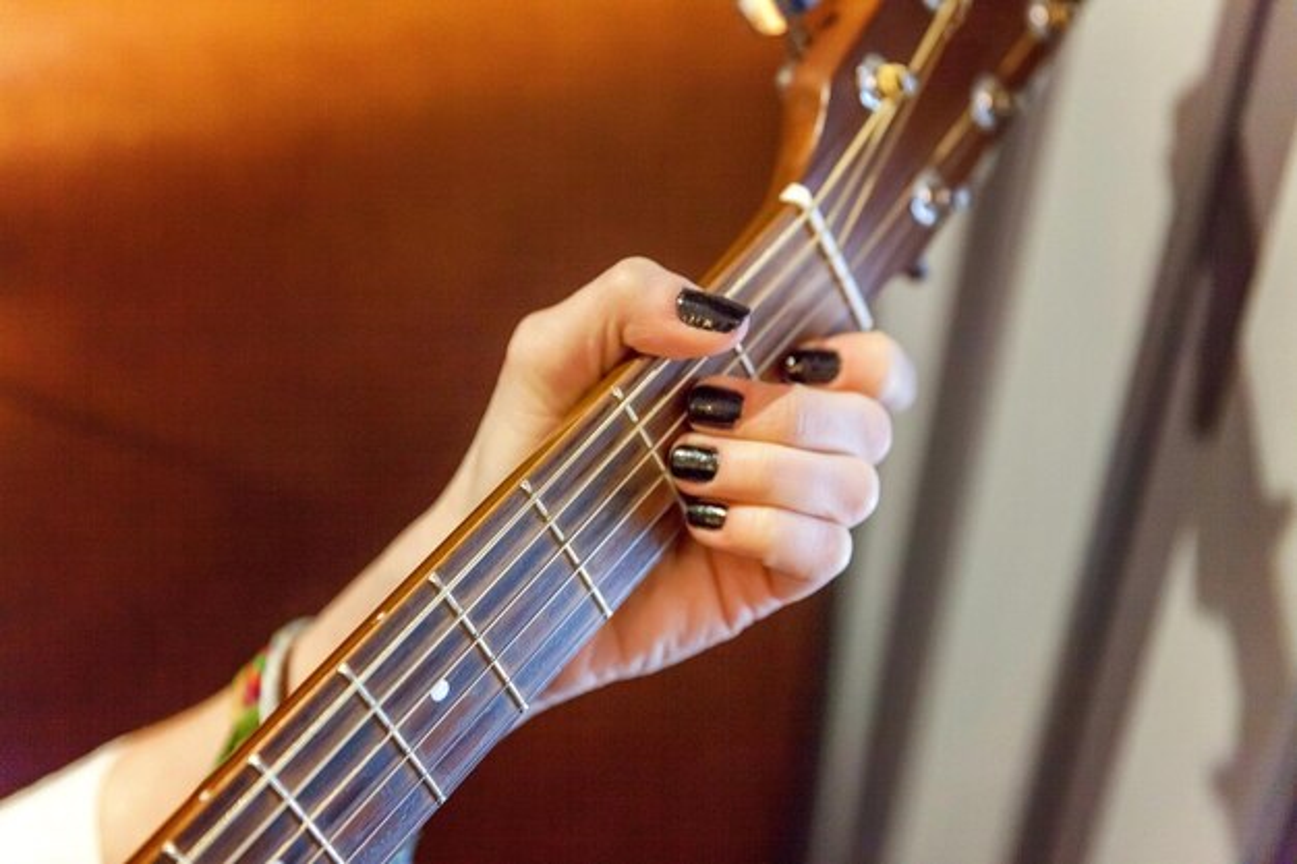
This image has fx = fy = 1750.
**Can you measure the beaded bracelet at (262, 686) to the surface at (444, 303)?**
0.136 meters

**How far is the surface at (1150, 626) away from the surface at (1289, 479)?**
0.085 meters

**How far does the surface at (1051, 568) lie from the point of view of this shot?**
0.586 meters

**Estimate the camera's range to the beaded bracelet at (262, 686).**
0.473 meters

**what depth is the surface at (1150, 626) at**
0.523 meters

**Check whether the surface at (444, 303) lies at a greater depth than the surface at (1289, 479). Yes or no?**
Yes

